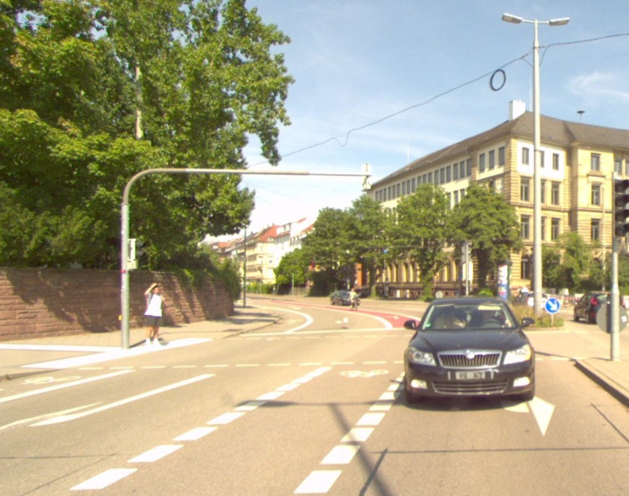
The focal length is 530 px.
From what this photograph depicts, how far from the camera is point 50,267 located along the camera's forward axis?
2167cm

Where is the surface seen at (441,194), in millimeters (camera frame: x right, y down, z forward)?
(15365, -6557, 61723)

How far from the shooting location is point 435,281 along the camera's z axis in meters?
73.7

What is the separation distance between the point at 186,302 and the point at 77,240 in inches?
332

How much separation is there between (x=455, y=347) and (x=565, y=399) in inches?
83.2

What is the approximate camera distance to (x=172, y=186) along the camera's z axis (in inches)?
996

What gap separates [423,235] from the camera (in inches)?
2415

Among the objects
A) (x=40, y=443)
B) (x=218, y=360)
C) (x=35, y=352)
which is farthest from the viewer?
(x=35, y=352)

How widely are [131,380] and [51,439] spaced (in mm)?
4682

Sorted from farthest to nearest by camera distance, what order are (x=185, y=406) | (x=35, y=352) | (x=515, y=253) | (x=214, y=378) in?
(x=515, y=253) → (x=35, y=352) → (x=214, y=378) → (x=185, y=406)

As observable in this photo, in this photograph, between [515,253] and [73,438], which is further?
[515,253]

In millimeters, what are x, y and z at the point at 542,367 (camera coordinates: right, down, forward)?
(4662, 2450, 9924)

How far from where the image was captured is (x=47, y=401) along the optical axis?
33.4ft

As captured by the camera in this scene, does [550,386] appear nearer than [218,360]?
Yes

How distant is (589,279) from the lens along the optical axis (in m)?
48.9

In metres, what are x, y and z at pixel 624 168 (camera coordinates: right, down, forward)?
(38.84, -10.67, 59.52)

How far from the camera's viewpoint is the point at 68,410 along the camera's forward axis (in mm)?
9261

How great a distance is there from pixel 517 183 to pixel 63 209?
4810cm

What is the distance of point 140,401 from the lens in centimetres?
962

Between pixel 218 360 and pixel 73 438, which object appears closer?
pixel 73 438

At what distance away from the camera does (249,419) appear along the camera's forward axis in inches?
295

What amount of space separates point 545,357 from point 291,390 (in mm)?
6036

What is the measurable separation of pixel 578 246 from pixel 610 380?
49.8 metres
